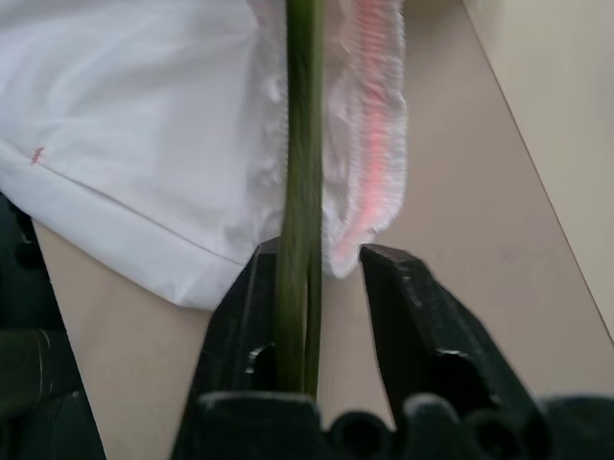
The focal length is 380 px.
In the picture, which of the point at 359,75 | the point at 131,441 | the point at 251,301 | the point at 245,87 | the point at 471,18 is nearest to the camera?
the point at 251,301

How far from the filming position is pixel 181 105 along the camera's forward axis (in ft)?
0.762

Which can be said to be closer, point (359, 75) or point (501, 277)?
point (359, 75)

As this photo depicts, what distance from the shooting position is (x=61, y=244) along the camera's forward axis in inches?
7.60

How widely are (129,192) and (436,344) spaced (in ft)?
0.631

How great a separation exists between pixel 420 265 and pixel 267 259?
0.100ft

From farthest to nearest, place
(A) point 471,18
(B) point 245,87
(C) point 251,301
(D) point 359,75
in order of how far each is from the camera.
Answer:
(A) point 471,18 → (B) point 245,87 → (D) point 359,75 → (C) point 251,301

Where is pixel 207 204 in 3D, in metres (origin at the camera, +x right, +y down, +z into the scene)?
(-0.056, -0.015, 0.219)

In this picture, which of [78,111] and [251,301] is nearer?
[251,301]

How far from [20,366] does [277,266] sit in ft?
1.285

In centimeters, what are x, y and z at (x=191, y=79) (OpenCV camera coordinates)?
(-7.2, -9.7, 23.9)

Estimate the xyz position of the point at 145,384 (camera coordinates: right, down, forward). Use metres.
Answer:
(-0.082, 0.080, 0.193)

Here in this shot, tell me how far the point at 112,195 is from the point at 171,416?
121mm

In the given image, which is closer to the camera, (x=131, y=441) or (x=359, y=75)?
(x=359, y=75)

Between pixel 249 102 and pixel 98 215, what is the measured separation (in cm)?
11.6

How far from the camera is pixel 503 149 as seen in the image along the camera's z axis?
0.292m

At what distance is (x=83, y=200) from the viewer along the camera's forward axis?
198 millimetres

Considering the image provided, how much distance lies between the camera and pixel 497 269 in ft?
0.884

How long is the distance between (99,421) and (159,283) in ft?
0.239

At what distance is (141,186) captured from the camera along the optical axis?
0.690 ft

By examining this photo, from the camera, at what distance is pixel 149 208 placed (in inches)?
8.16

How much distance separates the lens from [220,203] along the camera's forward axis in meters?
0.221

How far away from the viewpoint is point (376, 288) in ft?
0.265
